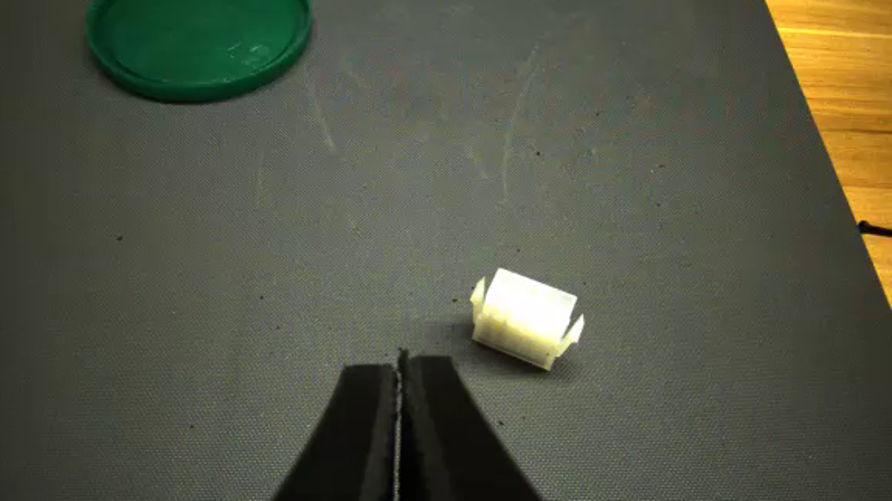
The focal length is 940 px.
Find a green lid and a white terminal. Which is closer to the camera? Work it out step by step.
Green lid: pixel (199, 25), depth ≈ 32.7 cm
White terminal: pixel (526, 318), depth ≈ 23.5 cm
Compare the depths: 23.5 < 32.7
Answer: white terminal
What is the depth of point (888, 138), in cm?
30.8
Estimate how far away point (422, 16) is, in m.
0.335
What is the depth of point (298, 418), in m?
0.245
